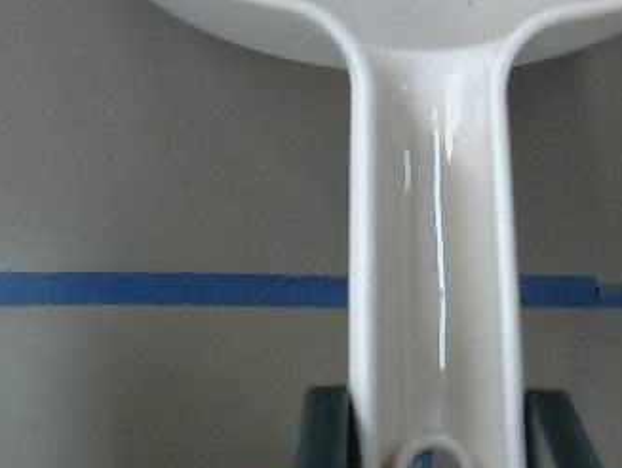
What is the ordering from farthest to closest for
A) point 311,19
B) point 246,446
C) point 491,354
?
point 246,446
point 311,19
point 491,354

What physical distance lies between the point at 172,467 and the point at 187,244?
2.61 inches

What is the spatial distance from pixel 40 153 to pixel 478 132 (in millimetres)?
148

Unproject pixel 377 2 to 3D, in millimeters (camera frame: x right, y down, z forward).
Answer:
(19, -67, 256)

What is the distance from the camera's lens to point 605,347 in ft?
0.867

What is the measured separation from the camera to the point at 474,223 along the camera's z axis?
0.165 metres

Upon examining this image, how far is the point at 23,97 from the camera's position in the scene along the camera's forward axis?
0.267 m

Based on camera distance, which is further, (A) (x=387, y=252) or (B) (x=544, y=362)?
(B) (x=544, y=362)

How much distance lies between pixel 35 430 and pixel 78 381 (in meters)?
0.019

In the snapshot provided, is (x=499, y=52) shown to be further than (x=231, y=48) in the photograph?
No

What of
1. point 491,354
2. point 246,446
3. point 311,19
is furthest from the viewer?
point 246,446

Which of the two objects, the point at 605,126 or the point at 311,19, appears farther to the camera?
the point at 605,126

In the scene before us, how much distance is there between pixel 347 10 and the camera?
0.839 ft

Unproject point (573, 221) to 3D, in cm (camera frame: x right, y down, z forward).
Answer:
(8.0, -0.4, 26.5)

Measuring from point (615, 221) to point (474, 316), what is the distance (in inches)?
4.93

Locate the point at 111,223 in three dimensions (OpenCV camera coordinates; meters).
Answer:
(-0.059, -0.003, 0.266)

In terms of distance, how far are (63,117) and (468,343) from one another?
158 mm

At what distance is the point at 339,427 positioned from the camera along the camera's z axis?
5.19 inches

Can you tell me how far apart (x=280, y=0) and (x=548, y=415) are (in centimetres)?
9.9

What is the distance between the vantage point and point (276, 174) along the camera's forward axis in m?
0.265

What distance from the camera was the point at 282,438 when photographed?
0.264 meters

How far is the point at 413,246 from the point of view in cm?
16.9

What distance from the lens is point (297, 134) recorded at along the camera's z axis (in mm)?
265
